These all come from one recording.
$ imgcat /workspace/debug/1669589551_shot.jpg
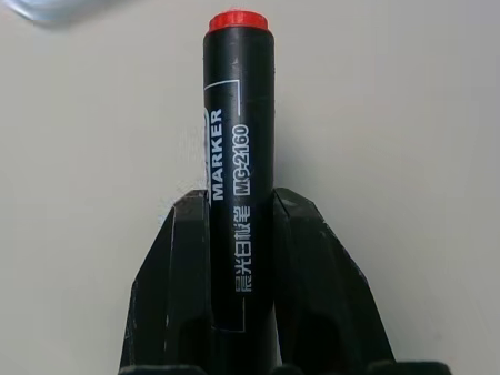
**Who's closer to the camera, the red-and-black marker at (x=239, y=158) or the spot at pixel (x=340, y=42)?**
The red-and-black marker at (x=239, y=158) is closer to the camera.

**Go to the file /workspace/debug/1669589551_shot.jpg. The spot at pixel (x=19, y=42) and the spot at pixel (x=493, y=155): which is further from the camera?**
Farther: the spot at pixel (x=493, y=155)

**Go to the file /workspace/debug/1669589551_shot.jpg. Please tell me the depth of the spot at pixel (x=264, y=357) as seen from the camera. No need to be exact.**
I'd say 110 mm.

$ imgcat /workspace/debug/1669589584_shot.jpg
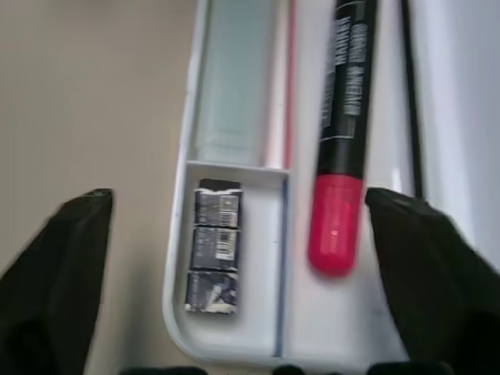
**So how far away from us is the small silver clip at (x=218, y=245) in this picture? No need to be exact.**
I'd say 142 mm.

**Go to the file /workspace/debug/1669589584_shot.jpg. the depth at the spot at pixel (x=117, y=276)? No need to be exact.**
Maybe 148 mm.

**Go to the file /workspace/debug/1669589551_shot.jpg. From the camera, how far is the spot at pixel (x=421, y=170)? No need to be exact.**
It's roughly 215 mm from the lens.

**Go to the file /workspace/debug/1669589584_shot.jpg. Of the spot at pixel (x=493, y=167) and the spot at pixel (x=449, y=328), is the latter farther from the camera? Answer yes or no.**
No

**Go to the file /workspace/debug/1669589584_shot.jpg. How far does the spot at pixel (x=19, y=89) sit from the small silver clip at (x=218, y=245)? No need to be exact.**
Estimated: 102 mm.

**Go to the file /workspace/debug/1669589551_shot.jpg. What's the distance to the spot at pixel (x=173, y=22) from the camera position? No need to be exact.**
Approximately 200 mm.

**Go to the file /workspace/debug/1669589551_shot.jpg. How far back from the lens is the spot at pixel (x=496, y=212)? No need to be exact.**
220 mm, roughly.

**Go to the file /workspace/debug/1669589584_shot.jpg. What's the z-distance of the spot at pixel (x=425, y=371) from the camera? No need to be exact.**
Maybe 66 mm.

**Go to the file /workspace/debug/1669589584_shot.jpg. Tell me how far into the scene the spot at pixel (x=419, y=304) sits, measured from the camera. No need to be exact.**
The depth is 97 mm.

